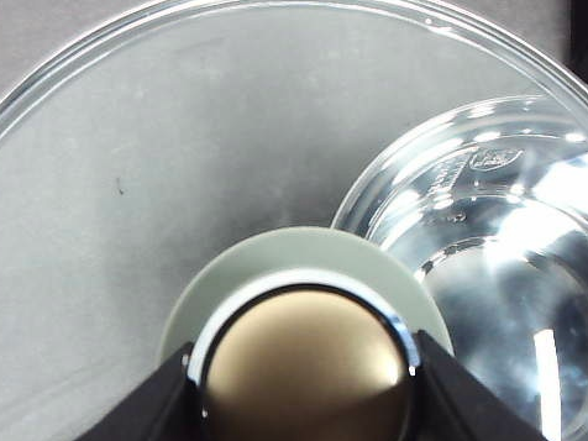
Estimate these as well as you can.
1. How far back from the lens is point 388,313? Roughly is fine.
That's 10 cm.
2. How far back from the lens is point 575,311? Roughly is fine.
That's 36 cm.
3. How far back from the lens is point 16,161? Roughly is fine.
That's 46 cm.
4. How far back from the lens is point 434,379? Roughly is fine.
That's 9 cm.
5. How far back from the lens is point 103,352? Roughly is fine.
That's 40 cm.
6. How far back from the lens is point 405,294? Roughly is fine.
That's 12 cm.
